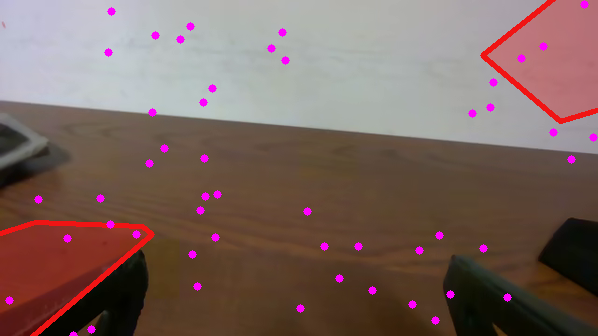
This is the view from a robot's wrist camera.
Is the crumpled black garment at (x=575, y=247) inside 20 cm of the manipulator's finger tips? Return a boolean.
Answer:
False
